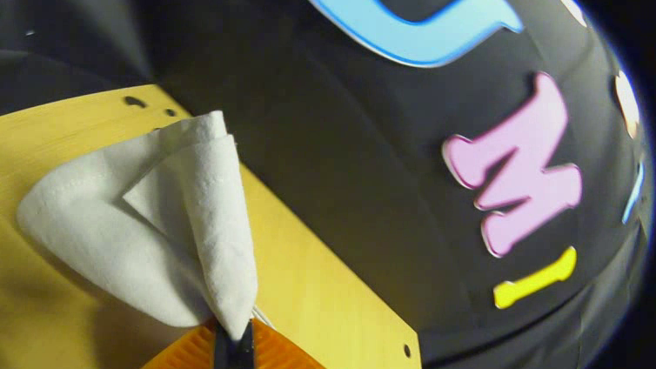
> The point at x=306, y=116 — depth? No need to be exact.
Depth: 0.43 m.
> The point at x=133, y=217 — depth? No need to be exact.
Depth: 0.12 m.
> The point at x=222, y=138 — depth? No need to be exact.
Depth: 0.11 m.
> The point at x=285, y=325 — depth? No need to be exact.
Depth: 0.33 m.
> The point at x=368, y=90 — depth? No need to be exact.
Depth: 0.38 m.
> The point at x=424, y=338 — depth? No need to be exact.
Depth: 0.76 m.
